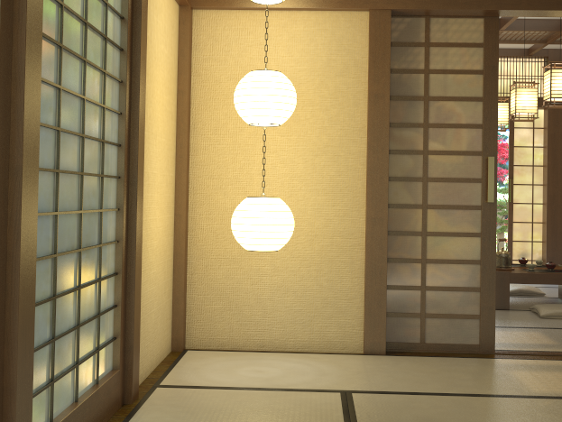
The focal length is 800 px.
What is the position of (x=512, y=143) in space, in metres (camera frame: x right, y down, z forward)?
(3.07, -0.89, 10.54)

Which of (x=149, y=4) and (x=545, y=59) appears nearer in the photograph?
(x=149, y=4)

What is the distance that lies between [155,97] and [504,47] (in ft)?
23.0

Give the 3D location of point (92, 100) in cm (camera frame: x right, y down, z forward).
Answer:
(-77, -45, 325)

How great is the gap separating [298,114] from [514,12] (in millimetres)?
1548

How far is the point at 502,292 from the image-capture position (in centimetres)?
736

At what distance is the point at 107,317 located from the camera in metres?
3.64

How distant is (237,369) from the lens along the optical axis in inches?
182

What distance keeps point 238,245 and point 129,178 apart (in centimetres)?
152

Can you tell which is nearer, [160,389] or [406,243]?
[160,389]

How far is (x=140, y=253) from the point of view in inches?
155

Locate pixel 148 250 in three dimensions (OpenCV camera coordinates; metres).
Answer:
(-0.72, 0.21, 4.38)

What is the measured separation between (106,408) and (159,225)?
1.37m

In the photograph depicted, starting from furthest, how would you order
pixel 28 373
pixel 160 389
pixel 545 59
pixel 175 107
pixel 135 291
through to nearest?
pixel 545 59 > pixel 175 107 > pixel 160 389 > pixel 135 291 > pixel 28 373

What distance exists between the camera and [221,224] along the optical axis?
17.2 feet

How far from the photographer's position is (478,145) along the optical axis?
530cm

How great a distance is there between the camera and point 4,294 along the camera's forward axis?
233cm

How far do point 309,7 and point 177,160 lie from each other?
1311mm

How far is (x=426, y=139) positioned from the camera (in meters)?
5.30

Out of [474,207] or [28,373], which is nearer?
[28,373]

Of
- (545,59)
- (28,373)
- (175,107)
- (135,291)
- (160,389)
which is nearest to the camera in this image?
(28,373)

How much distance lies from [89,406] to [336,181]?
8.05 feet

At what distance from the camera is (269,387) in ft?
13.8
